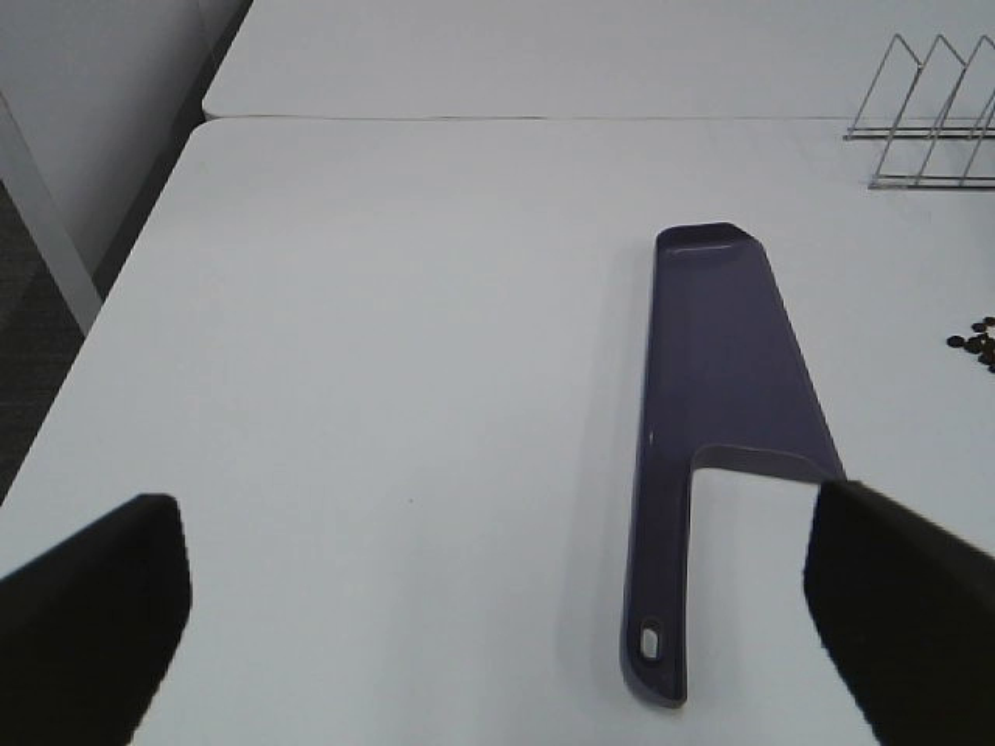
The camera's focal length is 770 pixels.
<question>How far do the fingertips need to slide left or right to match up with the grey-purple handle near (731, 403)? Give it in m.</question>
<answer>My estimate is 0.150 meters right.</answer>
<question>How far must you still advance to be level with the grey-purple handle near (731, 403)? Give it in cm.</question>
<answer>The grey-purple handle near (731, 403) is 32.4 centimeters ahead.</answer>
